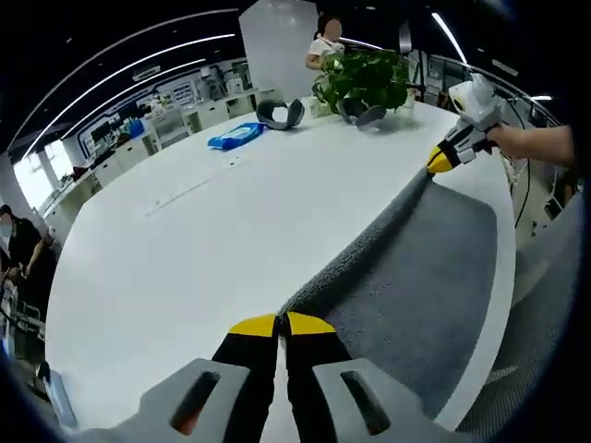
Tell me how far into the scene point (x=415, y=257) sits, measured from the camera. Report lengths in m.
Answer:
Looks like 0.185 m.
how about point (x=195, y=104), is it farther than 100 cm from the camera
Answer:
Yes
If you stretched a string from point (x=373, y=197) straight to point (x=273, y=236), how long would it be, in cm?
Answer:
16.3 cm or so.
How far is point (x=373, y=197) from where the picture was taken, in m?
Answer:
Roughly 0.280 m from the viewpoint.
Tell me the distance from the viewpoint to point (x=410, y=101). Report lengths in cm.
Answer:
53.6 cm.
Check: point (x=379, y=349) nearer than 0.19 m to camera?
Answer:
Yes
